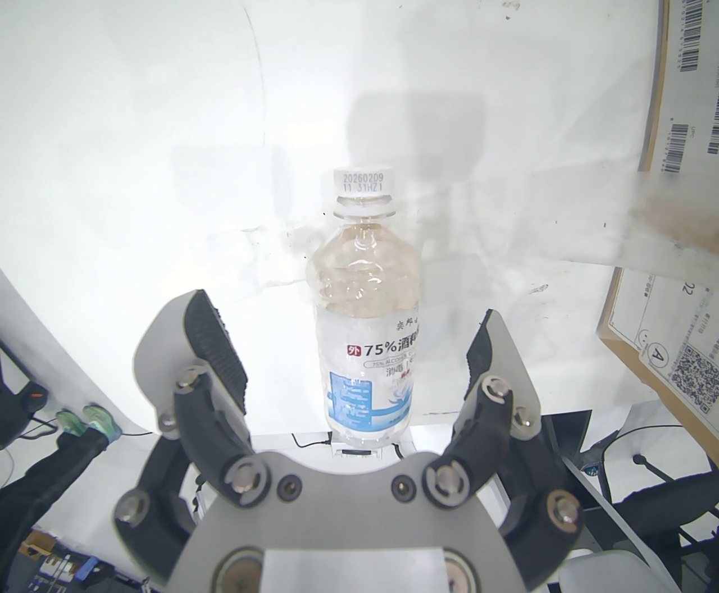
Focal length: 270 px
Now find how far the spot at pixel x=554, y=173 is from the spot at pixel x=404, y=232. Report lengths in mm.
Close to 91 mm.

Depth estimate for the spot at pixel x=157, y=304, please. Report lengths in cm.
It's 21.9 cm away.

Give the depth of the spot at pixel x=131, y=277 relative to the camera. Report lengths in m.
Looks like 0.207 m.

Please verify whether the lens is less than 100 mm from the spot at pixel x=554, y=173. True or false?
False

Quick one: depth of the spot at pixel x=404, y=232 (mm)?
It's about 173 mm away.

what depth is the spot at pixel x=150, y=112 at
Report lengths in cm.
Maybe 14.6 cm.

